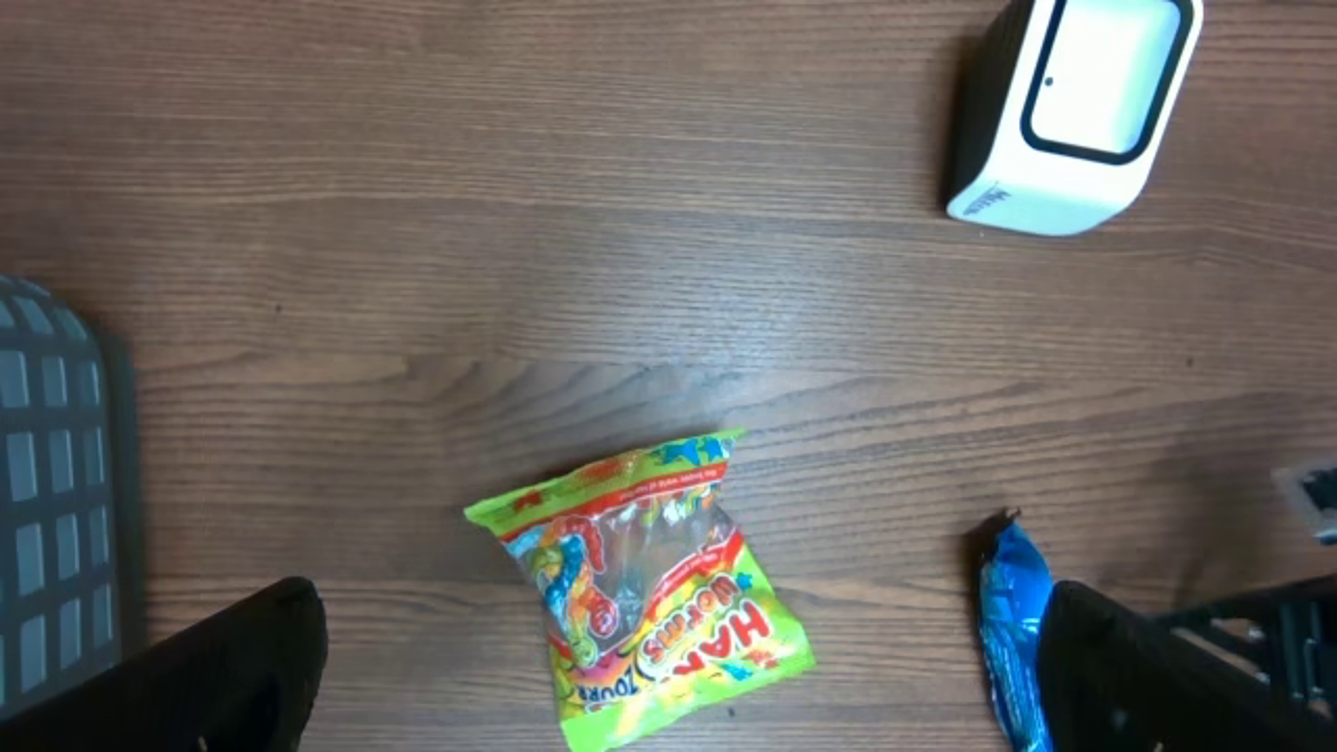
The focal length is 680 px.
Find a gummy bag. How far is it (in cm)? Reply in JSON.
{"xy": [675, 636], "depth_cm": 35.4}
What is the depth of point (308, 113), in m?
0.372
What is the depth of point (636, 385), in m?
0.388
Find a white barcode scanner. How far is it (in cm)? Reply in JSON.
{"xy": [1079, 65], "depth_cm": 33.8}
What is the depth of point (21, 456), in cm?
25.9
